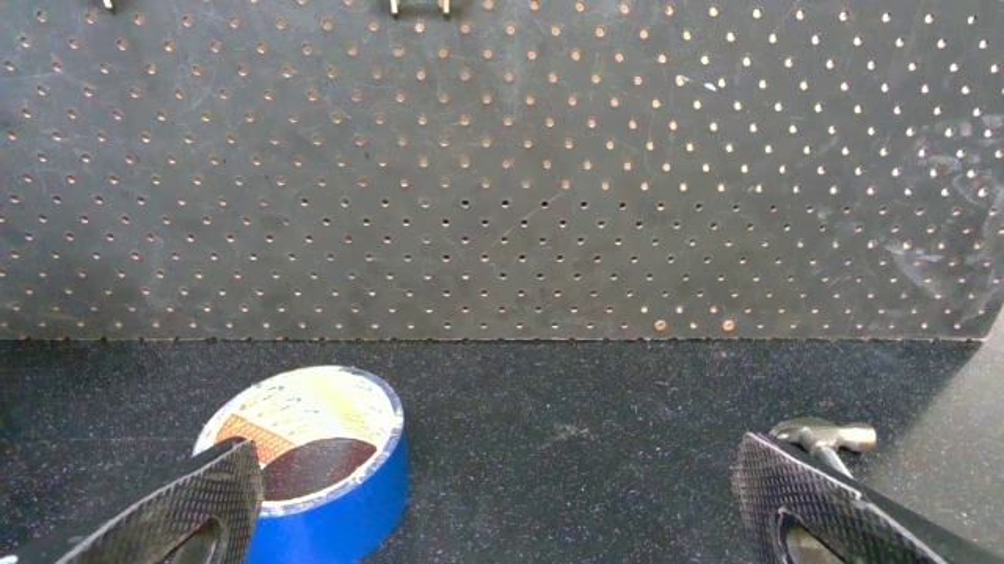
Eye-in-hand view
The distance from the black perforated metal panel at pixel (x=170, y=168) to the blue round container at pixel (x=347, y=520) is 24.6 cm.
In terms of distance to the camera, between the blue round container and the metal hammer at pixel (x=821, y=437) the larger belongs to the metal hammer.
